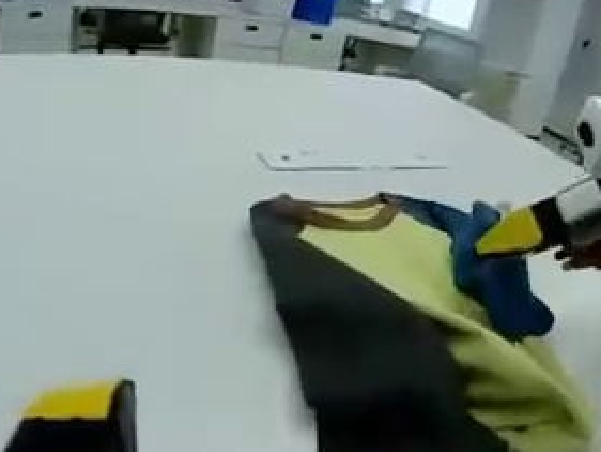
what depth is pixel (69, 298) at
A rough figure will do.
11 inches
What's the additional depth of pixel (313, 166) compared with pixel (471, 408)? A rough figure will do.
13 inches
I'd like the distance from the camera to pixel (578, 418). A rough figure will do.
9 inches
